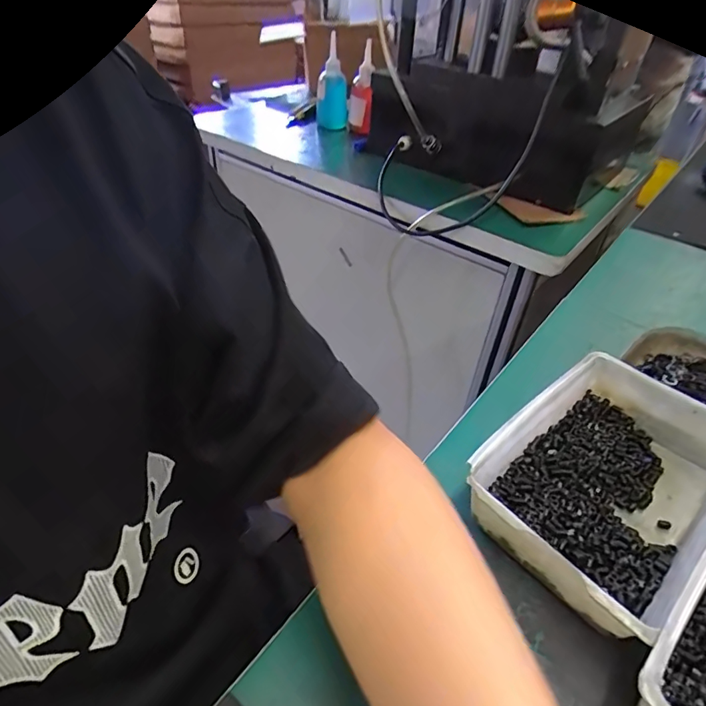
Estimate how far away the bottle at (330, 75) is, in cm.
95.8
